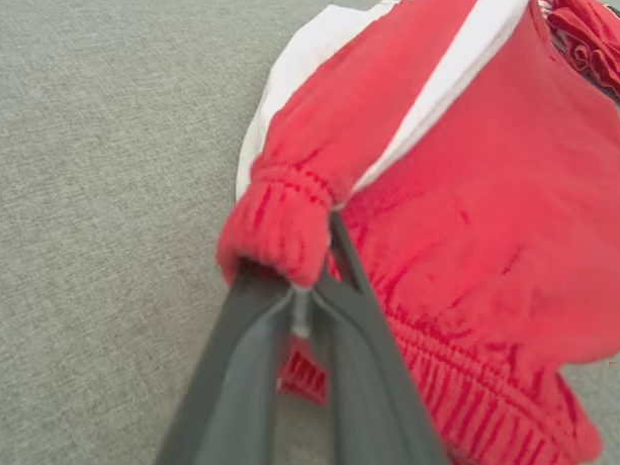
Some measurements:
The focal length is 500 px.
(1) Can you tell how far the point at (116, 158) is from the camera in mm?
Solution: 188 mm.
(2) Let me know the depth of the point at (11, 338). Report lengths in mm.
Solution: 137 mm.
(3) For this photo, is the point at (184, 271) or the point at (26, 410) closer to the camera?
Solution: The point at (26, 410).
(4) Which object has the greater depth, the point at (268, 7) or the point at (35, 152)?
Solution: The point at (268, 7).
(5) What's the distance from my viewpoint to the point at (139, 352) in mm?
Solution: 148 mm.
